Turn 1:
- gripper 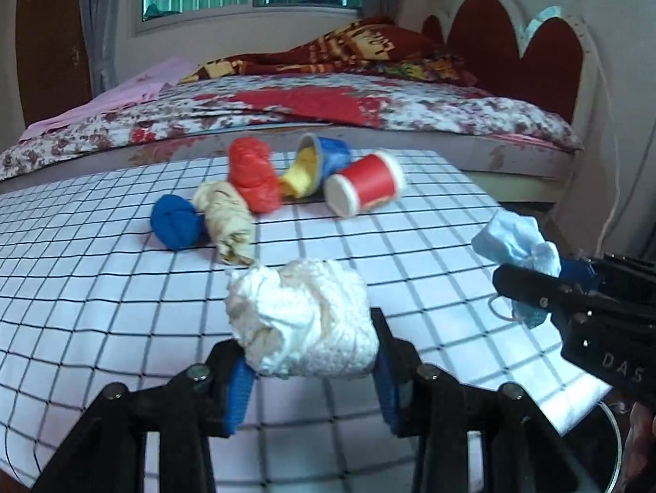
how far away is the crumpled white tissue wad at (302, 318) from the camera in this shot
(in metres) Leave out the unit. 0.089
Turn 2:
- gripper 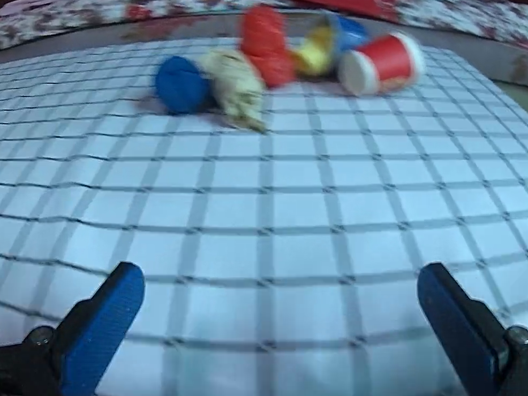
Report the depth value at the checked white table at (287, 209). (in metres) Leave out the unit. 0.217
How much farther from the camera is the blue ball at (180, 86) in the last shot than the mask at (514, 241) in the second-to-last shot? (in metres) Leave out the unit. 0.161
